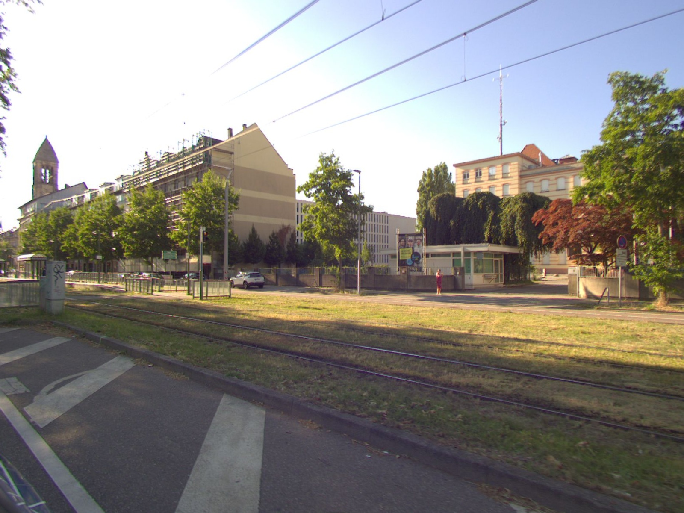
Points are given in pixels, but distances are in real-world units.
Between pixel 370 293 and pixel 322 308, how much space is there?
15.9 m

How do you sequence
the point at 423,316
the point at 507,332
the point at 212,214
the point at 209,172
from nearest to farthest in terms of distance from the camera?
the point at 507,332 < the point at 423,316 < the point at 212,214 < the point at 209,172

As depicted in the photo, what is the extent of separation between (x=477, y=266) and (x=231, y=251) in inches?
1218

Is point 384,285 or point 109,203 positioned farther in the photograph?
point 109,203

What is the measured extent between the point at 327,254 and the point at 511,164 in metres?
38.4

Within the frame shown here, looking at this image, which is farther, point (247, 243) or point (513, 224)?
point (247, 243)

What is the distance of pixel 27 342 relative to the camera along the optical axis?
811 centimetres

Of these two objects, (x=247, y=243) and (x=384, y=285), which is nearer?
(x=384, y=285)

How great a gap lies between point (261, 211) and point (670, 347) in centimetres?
5437

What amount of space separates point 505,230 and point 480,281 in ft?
15.3

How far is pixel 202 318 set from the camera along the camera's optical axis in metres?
12.9

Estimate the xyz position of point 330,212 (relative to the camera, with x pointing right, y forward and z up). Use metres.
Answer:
(-0.81, 29.60, 2.97)

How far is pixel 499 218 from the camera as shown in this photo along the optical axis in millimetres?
35745

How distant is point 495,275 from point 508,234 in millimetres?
3443

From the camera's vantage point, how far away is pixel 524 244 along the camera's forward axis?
116ft

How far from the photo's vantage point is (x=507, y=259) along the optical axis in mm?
39163

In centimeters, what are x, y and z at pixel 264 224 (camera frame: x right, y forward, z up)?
(-1088, 5972, 432)

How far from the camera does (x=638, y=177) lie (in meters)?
17.3

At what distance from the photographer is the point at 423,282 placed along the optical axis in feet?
104

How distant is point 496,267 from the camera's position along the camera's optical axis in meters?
35.8

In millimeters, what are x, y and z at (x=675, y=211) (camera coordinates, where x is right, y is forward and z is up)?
(14169, 18181, 1855)

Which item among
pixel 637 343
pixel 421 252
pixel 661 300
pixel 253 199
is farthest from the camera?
pixel 253 199

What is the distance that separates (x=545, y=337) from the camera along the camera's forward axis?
9397 mm
